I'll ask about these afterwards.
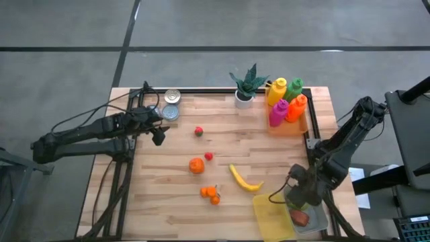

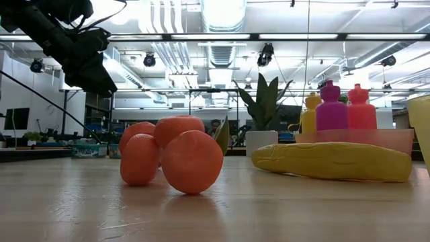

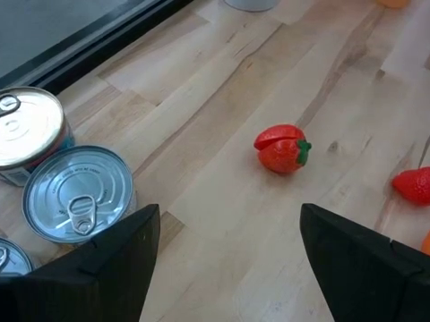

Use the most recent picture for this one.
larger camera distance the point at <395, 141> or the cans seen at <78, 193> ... point at <395, 141>
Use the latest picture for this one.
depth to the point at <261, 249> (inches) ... 10
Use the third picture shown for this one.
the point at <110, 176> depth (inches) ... 9
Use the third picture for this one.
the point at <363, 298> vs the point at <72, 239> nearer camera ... point at <363, 298>
